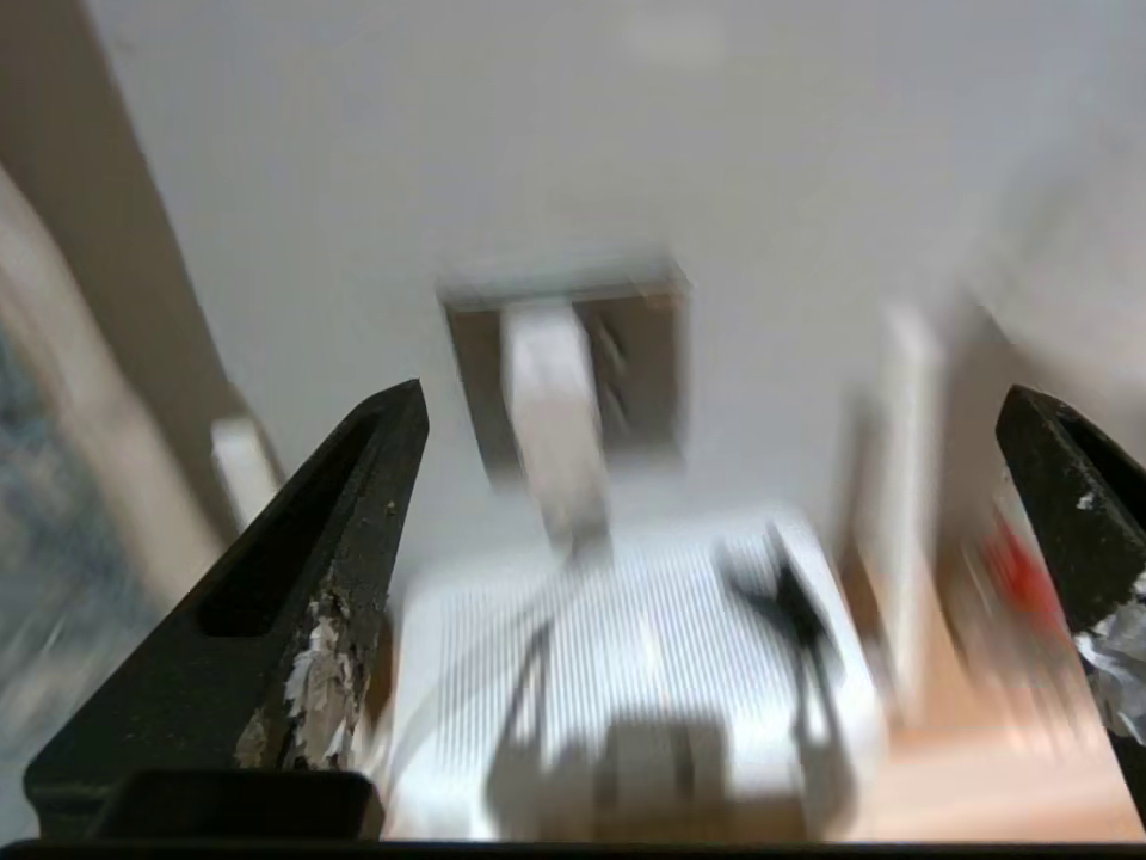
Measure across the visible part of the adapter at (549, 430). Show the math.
Actual size ≈ 2.9 cm
Edges: (514, 436), (599, 423)
Apparent size = √((599 − 514)² + (436 − 423)²) = 86 px
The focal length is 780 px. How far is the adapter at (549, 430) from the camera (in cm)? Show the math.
Depth = focal length × actual size / apparent size = 780 × 2.9 / 86 = 26.3 cm
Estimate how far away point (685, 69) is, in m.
0.244
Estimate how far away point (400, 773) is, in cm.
31.8
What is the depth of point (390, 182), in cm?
25.0
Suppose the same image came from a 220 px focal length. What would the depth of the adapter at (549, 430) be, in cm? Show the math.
Depth = focal length × actual size / apparent size = 220 × 2.9 / 86 = 7.4 cm
